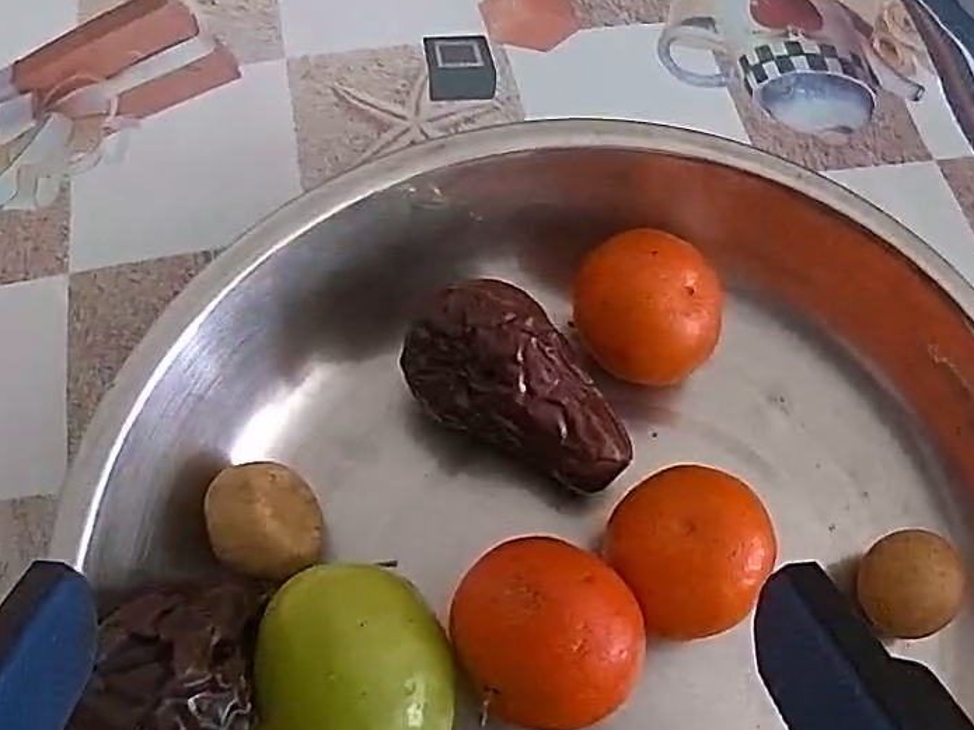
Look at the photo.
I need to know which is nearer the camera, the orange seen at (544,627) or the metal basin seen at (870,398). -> the orange
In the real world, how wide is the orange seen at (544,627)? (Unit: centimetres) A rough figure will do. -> about 3 centimetres
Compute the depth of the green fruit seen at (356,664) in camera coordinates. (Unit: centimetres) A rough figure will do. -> about 14 centimetres
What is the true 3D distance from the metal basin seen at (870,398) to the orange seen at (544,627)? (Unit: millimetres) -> about 110 millimetres
